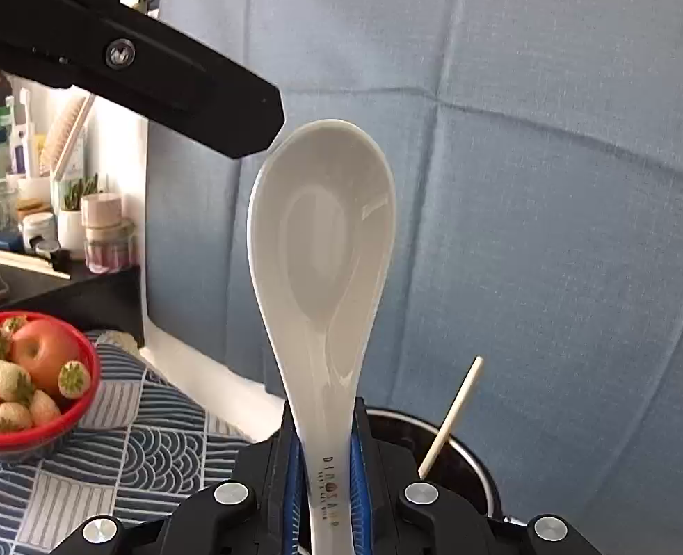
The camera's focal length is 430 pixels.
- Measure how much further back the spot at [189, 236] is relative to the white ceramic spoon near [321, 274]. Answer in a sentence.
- With the white ceramic spoon near [321, 274] set to zero depth, the spot at [189, 236] sits at 37.3 cm.
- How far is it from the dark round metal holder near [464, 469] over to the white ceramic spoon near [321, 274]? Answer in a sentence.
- Between the dark round metal holder near [464, 469] and the white ceramic spoon near [321, 274], the distance is 13.9 cm.
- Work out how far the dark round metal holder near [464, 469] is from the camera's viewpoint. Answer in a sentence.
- In camera coordinates, the dark round metal holder near [464, 469] has a depth of 18.1 cm.
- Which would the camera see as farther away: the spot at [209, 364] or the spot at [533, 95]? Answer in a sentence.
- Comparing the spot at [209, 364] with the spot at [533, 95], the object at greater depth is the spot at [209, 364].
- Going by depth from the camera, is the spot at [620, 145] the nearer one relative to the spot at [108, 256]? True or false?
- true
